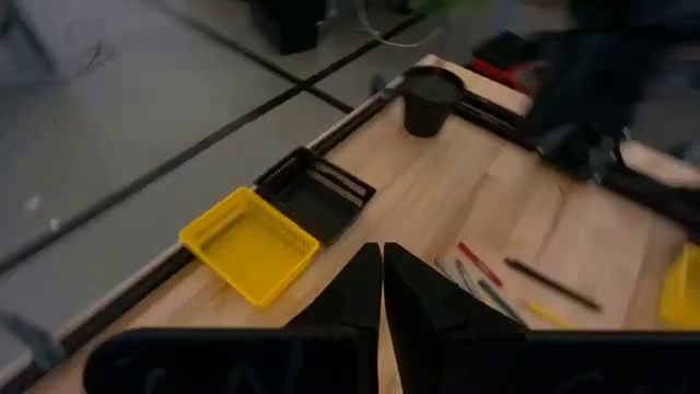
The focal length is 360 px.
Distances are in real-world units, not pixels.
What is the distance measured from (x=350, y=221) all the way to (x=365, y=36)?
249.1 cm

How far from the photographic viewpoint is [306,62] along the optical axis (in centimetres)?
237.1

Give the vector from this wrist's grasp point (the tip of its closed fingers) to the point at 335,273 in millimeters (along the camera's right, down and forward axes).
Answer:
(-34, 83, 390)

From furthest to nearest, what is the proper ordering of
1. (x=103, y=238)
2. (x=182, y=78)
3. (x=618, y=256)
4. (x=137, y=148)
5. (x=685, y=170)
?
(x=182, y=78) > (x=137, y=148) > (x=103, y=238) > (x=685, y=170) > (x=618, y=256)

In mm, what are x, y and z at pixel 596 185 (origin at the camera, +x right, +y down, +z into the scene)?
(460, -28, 661)

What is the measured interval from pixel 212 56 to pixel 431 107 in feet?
7.068

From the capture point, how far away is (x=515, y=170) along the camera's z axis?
667 millimetres

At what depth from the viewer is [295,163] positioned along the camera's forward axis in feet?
1.892

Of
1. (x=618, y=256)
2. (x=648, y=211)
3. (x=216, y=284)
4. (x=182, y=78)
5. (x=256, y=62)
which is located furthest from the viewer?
(x=256, y=62)

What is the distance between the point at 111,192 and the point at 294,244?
4.924 feet

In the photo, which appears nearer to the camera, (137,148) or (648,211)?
(648,211)

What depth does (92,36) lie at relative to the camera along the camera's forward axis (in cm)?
233.3

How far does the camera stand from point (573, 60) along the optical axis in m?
0.284

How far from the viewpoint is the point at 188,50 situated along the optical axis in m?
2.353

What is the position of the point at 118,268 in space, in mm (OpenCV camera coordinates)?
(-917, 268, 1377)

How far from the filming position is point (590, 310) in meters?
0.499

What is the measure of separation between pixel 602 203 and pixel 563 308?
25.2cm

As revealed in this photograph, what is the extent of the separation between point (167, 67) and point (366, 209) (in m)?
2.199

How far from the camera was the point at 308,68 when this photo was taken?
2325 mm

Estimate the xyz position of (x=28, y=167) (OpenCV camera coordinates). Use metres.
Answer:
(-1.517, -0.152, 1.644)

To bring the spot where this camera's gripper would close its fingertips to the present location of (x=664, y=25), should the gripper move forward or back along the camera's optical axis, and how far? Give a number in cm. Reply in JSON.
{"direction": "forward", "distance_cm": 13.8}

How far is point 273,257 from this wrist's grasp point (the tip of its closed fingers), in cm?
41.5

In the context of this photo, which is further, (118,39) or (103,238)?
(118,39)

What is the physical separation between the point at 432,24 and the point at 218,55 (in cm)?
169.3

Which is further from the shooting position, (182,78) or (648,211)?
(182,78)

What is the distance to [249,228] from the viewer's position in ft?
1.737

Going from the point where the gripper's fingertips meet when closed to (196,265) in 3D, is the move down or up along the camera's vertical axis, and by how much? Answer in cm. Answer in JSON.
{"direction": "down", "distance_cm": 7.1}
